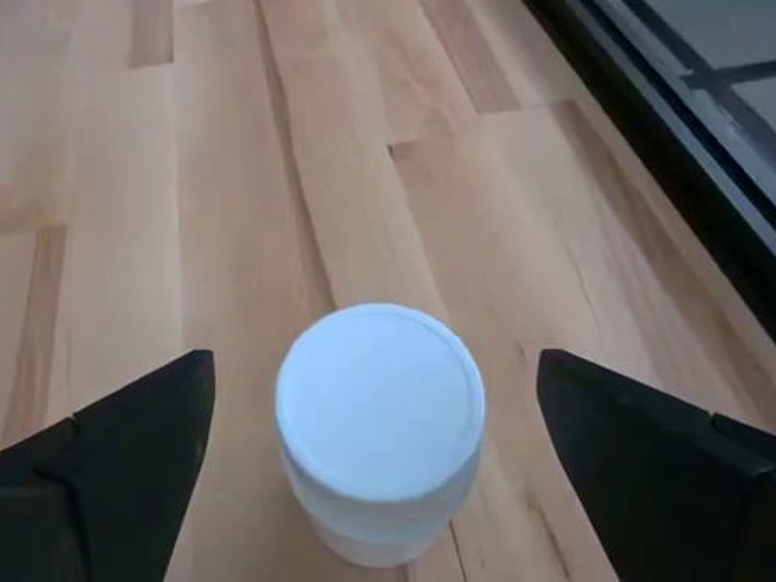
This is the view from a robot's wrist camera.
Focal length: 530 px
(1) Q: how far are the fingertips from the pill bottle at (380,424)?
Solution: ~0.025m
